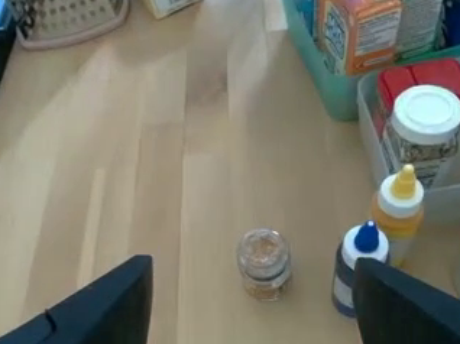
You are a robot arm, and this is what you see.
check: width of the tiny jar at pixel (263, 253) < 0.019m? Write 1 for yes and 0 for no.
Answer: 0
what depth is the blue-capped bottle at pixel (363, 243) at
Round it.
Answer: 0.28m
How far would I have to move to get from the blue-capped bottle at pixel (363, 243) to the tiny jar at pixel (263, 253) in a straight line? Round it.
Answer: 0.08m
